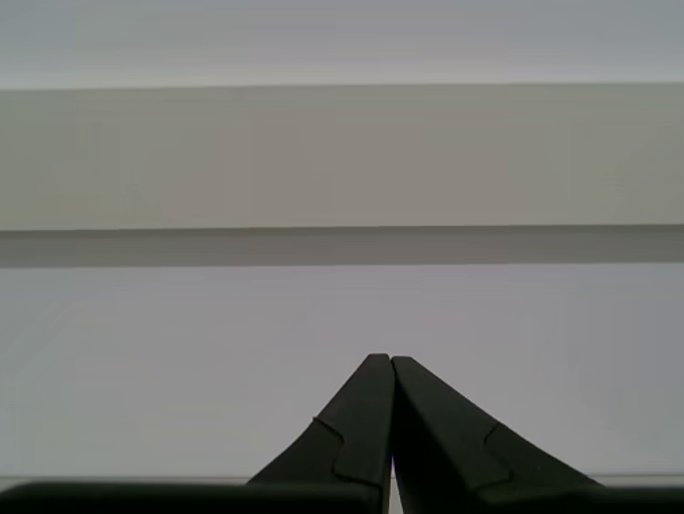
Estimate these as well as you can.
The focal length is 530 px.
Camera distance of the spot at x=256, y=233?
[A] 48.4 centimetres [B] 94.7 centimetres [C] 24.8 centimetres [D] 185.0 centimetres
A
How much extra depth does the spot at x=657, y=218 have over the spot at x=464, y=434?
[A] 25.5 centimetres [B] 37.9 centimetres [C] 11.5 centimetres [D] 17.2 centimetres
B
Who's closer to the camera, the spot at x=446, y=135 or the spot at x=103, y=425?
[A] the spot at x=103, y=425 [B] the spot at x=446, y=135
B
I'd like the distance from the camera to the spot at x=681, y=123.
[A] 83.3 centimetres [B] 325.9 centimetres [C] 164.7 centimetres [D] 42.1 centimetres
D
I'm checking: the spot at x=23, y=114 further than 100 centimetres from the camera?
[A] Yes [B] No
B
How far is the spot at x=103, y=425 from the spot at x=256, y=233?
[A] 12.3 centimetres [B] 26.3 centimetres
B
